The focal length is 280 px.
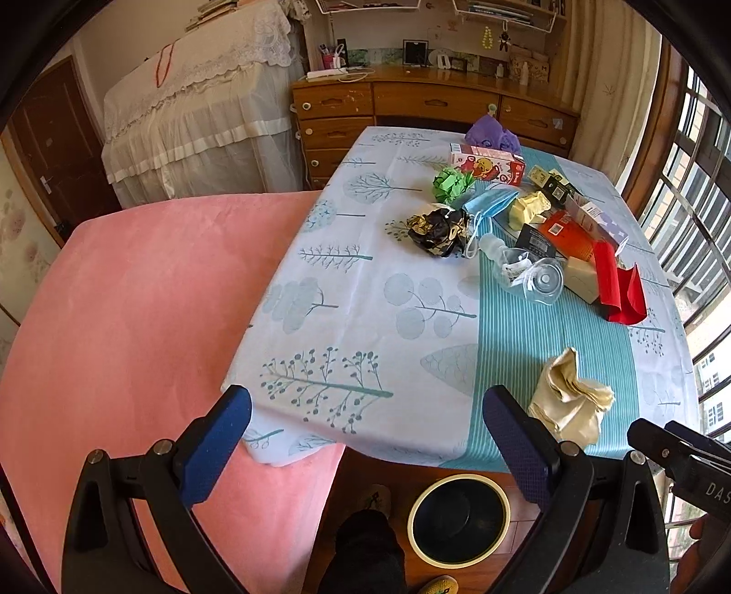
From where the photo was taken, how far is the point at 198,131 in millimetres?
959

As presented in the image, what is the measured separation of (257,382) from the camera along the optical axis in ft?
0.851

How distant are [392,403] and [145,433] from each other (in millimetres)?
449

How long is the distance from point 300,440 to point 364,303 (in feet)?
0.632

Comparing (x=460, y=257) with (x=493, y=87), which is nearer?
(x=460, y=257)

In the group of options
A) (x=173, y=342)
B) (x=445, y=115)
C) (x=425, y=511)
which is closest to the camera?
(x=173, y=342)

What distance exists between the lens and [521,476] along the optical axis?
70 mm

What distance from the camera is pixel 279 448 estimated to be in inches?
12.46

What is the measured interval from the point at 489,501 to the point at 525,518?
0.930ft

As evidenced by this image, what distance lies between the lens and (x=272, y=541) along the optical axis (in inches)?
11.18

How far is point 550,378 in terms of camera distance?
0.183 meters

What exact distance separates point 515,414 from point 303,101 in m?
1.258

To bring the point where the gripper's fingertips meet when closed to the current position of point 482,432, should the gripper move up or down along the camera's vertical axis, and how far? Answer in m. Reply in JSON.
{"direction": "down", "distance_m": 0.074}

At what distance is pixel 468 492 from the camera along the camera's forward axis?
2.095 feet

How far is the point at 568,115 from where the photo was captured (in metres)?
0.672

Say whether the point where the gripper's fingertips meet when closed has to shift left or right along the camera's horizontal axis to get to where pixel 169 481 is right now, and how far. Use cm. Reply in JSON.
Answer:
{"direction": "left", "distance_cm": 5.2}

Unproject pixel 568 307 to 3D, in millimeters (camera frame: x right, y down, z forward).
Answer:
(248, -2, 278)

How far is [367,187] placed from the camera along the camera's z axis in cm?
42.9

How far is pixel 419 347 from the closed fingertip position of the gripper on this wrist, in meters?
0.148

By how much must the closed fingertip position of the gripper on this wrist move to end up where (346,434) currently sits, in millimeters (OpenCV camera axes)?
(-16, 76, 103)

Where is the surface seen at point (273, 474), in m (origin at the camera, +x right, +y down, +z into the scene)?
(-0.126, 0.231, 0.330)

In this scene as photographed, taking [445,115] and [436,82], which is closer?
[436,82]

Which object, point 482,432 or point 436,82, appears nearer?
point 482,432

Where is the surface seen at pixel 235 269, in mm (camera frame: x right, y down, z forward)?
(-264, -82, 532)

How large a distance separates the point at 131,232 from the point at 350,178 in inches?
32.12

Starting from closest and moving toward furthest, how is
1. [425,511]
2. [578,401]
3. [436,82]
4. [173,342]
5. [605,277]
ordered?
1. [578,401]
2. [605,277]
3. [173,342]
4. [425,511]
5. [436,82]

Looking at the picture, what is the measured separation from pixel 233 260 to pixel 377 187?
336mm
